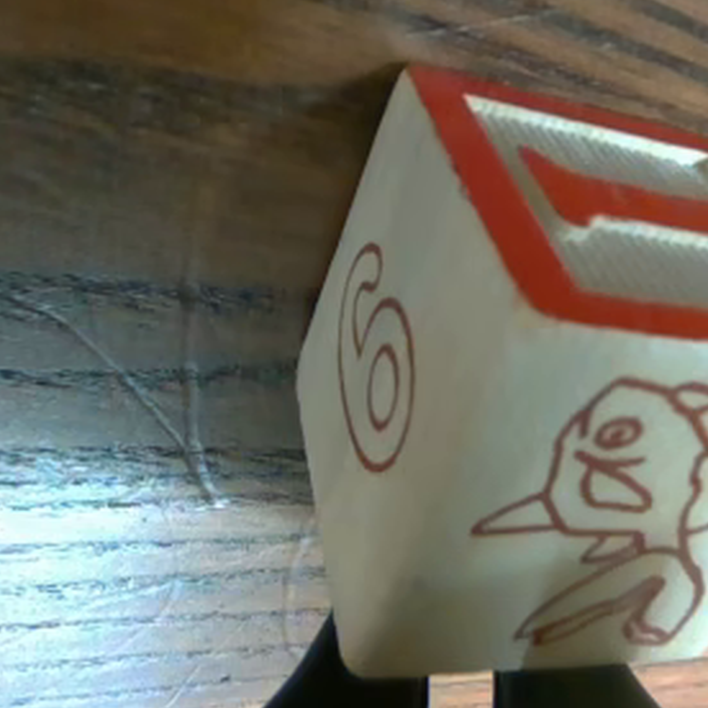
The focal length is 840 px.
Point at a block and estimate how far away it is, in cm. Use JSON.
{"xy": [614, 380], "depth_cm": 4.2}
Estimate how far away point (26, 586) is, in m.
0.09
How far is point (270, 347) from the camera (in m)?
0.07
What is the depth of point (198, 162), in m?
0.06
